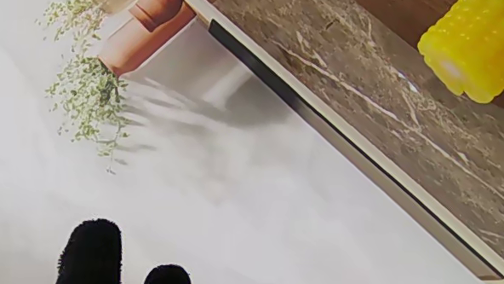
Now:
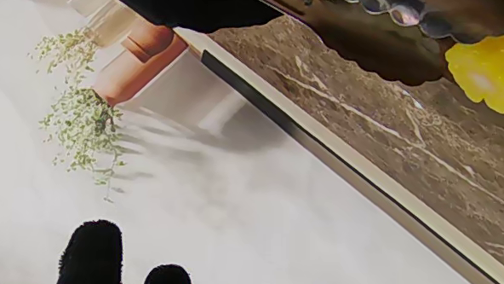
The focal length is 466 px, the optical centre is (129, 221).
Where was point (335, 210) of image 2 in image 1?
[336, 188]
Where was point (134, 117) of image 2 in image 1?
[139, 88]
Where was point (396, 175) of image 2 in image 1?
[395, 157]
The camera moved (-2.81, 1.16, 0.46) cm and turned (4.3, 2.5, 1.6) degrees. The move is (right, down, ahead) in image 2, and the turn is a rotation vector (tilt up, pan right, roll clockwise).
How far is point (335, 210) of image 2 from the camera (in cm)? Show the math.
Match in image 1: (336, 188)
Lens distortion: small
Corrected for the turn = (336, 188) rotated by (-4.3, -2.5, -1.6) degrees = (311, 218)
Parallax in x = 311 - 335 = -24 px
Pixels from centre = 311 - 129 = 182 px
Depth = (focal length * move right - pixels from centre * move ahead) / parallax = (466 * (-2.81) - 182 * 0.46) / (-24) = (-1309.46 - 83.72) / (-24) = -1393.18 / (-24) = 58.0 cm
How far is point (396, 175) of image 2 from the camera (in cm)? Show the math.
Match in image 1: (395, 157)
Lens distortion: small
Corrected for the turn = (395, 157) rotated by (-4.3, -2.5, -1.6) degrees = (365, 187)
Parallax in x = 365 - 396 = -31 px
Pixels from centre = 365 - 129 = 236 px
Depth = (focal length * move right - pixels from centre * move ahead) / parallax = (466 * (-2.81) - 236 * 0.46) / (-31) = (-1309.46 - 108.56) / (-31) = -1418.02 / (-31) = 45.7 cm
